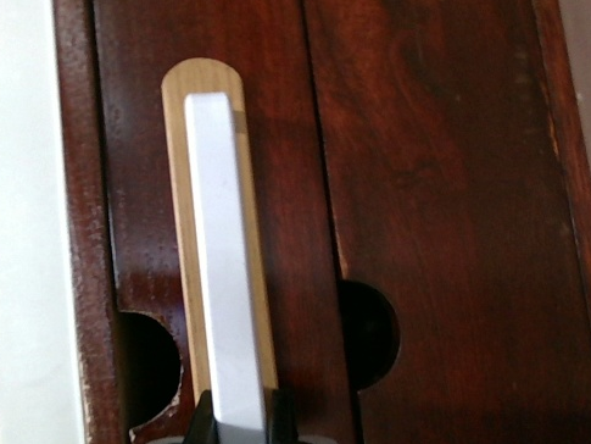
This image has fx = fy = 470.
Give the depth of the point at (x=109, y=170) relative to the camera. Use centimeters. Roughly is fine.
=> 17
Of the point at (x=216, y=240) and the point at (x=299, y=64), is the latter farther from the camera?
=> yep
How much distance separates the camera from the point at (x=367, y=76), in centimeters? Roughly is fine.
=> 18
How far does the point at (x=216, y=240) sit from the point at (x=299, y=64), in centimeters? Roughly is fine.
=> 8
